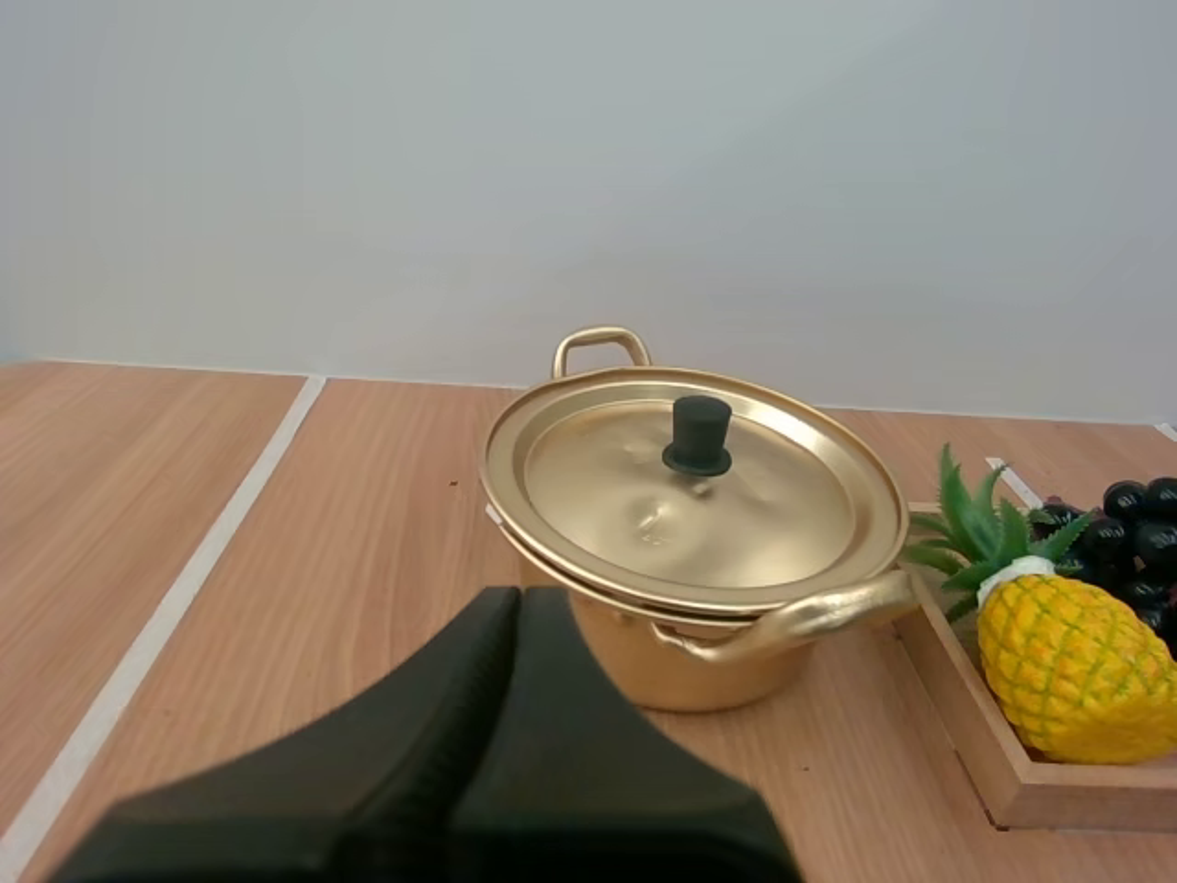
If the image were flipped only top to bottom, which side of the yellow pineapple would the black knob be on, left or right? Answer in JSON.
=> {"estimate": "left"}
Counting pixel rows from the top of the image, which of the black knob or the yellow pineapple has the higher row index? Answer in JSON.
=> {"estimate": "the yellow pineapple"}
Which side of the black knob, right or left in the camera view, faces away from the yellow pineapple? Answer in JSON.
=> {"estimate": "left"}
